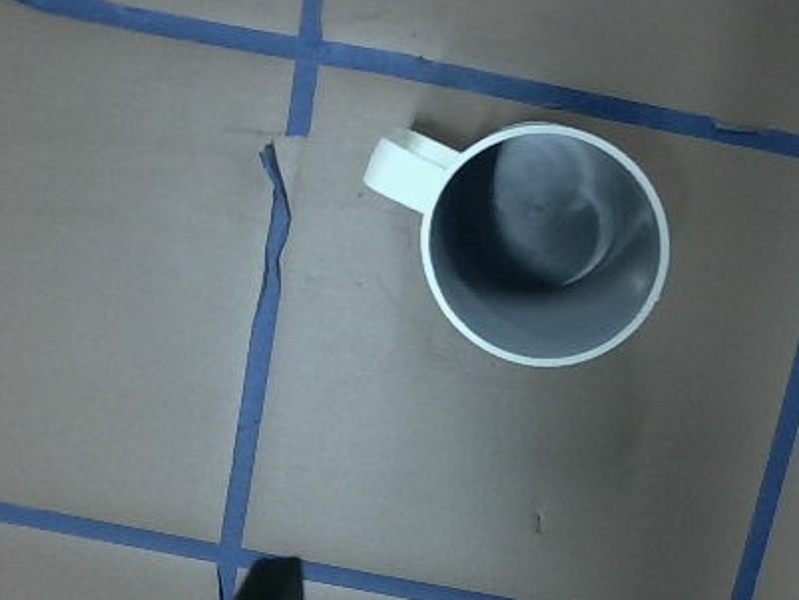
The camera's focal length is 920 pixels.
Query: The cup at pixel (544, 220) relative to the end effector axis, up/down, as seen from the wrist camera, in cm? Round it. Leave out the unit. Use signs: + is down.
Result: -4
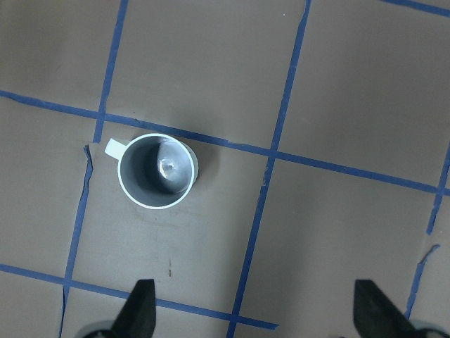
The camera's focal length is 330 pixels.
Query: The cup at pixel (157, 167) relative to the end effector axis, up/down, as seen from the wrist camera, in cm? Round it. Leave out the unit. Positive means down.
Result: -3
